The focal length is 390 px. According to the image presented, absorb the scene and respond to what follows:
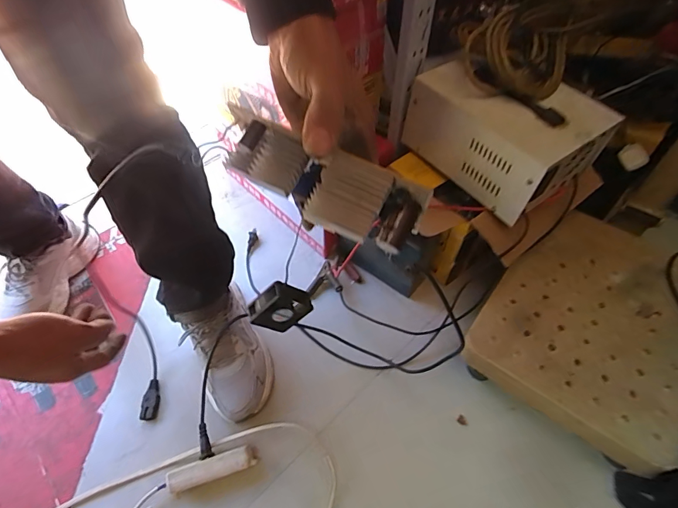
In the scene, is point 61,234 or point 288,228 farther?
point 288,228

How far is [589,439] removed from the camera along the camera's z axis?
0.557 m

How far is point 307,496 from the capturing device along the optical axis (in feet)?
1.884

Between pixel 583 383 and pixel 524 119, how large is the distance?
39.9 centimetres

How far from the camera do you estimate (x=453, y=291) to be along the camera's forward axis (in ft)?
2.577

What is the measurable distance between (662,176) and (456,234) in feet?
1.206

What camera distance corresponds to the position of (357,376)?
2.262ft

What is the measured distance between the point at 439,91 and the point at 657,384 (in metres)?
0.543

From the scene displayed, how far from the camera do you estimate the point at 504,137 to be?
573 mm

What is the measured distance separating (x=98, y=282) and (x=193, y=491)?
0.465 m

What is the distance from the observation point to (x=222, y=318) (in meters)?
0.627

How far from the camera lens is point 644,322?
63.7cm

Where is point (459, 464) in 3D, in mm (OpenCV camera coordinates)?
(187, 329, 612)

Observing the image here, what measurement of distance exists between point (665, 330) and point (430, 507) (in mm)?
458

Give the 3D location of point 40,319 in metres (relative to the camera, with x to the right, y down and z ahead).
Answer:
(-0.275, 0.060, 0.360)

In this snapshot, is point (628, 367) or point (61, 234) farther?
point (61, 234)

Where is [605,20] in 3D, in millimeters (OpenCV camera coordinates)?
(546, -479, 809)

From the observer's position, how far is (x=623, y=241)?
75.5 centimetres

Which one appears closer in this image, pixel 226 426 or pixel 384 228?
pixel 384 228

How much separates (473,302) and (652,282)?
11.78 inches

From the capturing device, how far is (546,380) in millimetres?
579

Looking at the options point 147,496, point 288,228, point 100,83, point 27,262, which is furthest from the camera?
point 288,228

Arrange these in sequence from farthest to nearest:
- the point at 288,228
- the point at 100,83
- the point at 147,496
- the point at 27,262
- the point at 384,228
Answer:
the point at 288,228 → the point at 27,262 → the point at 147,496 → the point at 100,83 → the point at 384,228
